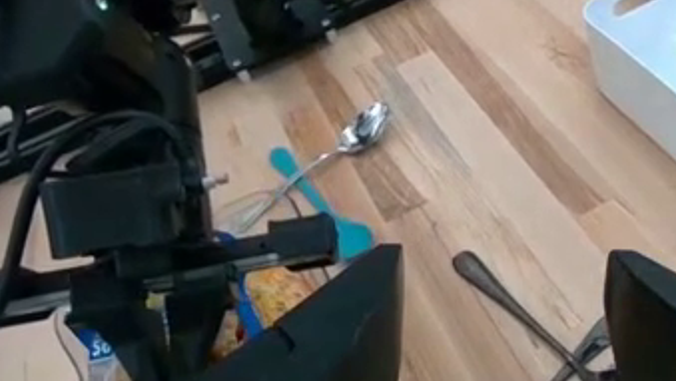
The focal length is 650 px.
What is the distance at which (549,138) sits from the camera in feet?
1.819

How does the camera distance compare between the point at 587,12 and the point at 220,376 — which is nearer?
the point at 220,376

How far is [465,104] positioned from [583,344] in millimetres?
269

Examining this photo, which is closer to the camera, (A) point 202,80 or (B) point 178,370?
(B) point 178,370

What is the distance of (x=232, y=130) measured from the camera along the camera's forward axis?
69.2cm

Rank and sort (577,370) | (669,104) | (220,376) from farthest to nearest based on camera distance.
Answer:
(669,104), (577,370), (220,376)

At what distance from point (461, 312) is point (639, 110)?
0.227 metres

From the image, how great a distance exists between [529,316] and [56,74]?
13.11 inches

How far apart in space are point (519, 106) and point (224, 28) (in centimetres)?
36.3

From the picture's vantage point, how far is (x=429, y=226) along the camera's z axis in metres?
0.536

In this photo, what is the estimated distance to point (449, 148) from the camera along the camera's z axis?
58.5 cm

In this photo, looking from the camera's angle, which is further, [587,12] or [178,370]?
[587,12]

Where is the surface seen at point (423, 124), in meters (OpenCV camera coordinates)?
(0.083, -0.063, 0.614)

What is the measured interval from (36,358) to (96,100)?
1.145 ft

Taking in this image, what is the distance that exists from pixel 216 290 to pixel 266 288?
0.117 metres

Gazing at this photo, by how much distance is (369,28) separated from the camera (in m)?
0.738

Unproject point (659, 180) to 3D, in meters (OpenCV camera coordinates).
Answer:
(0.259, -0.007, 0.491)

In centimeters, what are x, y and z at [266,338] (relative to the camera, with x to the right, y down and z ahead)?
(-0.8, 1.6, 7.6)

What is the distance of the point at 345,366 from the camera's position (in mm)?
71

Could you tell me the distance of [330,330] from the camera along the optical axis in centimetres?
7.6

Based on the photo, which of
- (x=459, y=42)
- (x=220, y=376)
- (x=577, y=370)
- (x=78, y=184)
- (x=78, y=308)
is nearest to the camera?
(x=220, y=376)

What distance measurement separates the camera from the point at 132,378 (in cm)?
33.0

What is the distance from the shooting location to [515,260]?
0.489m
